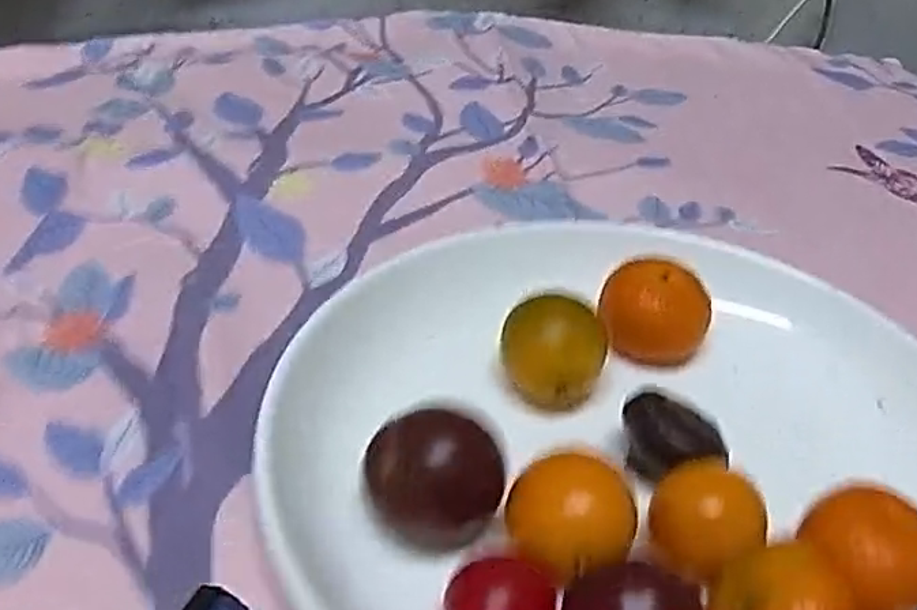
> How wide do my fingers need to spread to hold the orange at (656,311)? No need to be exact. Spell it out.
Four centimetres.
> Quick check: how far is the white plate at (814,390) from the orange at (656,311)? No need to be exact. Spell it out.
Seven centimetres.
> how far away is the white plate from the camera in this shot
No need to be exact. Spell it out.
Thirty-three centimetres.
> How far into the scene is the orange at (656,311), counting from the camera? No need to be exact. Spell it out.
Thirty-two centimetres.
